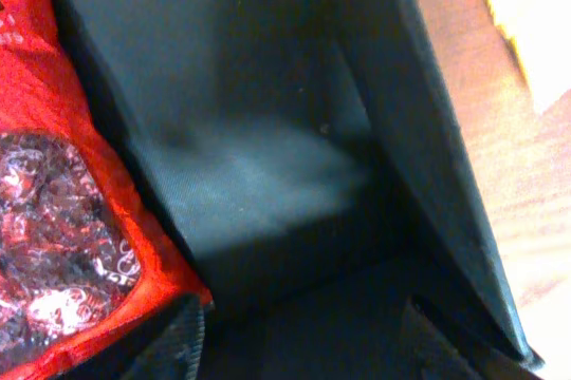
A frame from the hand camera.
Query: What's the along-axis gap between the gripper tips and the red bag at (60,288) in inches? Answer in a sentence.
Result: Along the tool axis, the red bag sits beyond the tool tip by 1 in.
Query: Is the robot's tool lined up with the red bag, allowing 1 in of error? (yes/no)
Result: no
